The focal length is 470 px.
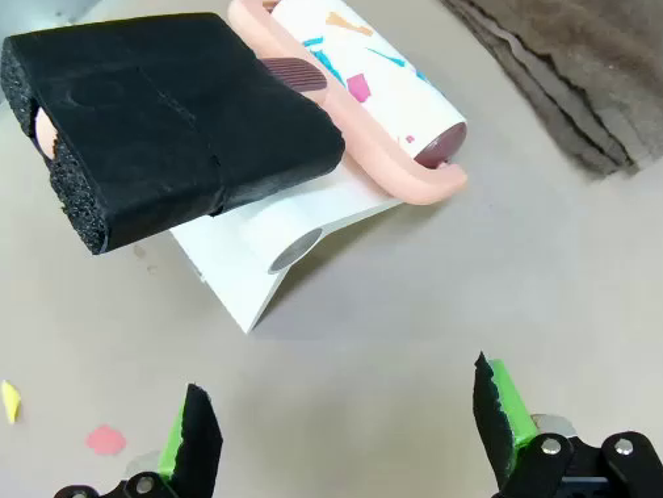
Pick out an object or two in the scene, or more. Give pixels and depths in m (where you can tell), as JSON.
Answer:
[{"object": "black foam handle", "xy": [168, 121], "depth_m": 0.117}, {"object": "white stand", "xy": [254, 259]}, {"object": "lint roller", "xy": [366, 68], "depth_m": 0.189}]

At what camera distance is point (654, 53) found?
225 mm

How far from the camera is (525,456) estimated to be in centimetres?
8.9

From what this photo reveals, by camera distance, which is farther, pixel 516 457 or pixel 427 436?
pixel 427 436

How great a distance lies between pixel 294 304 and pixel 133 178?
151 mm

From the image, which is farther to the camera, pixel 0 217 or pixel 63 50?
pixel 0 217

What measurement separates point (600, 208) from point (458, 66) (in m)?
0.112

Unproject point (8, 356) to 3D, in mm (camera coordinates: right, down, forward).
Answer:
(-218, 71, 263)

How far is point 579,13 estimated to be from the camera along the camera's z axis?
0.765 feet

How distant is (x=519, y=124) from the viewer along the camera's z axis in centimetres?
24.1

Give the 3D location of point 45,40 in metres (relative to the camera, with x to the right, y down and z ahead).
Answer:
(-0.083, -0.061, 0.111)

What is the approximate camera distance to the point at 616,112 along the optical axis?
0.222 meters

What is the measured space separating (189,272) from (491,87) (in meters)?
0.197

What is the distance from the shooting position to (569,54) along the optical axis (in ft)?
0.749

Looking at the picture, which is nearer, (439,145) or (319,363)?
(439,145)

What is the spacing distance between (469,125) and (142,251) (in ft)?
0.644

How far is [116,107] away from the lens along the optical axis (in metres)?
0.110

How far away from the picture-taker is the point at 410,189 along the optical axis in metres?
0.177
